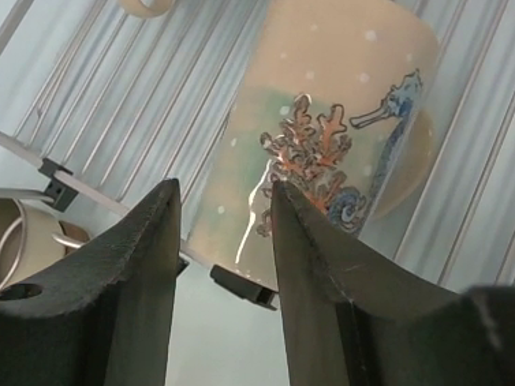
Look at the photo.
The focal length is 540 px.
The printed mug @ column 332, row 116 sits 0.103 m from the gripper's fingertips.
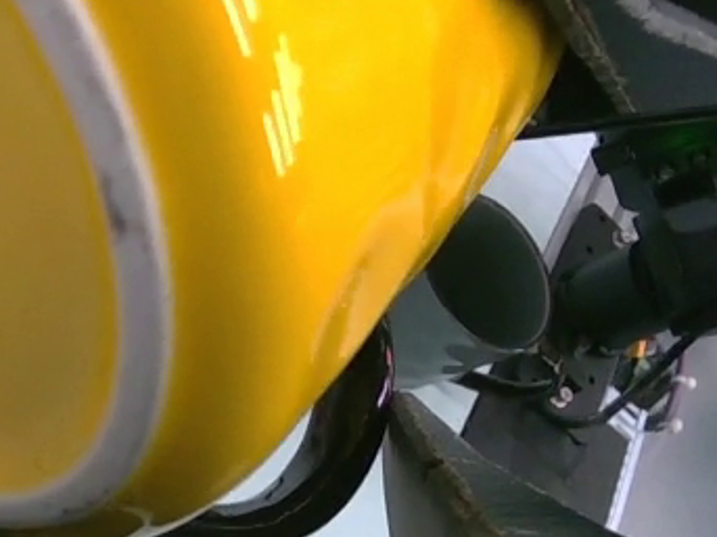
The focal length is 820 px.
The black handle @ column 316, row 471 sits 0.018 m from the gripper's fingertips.
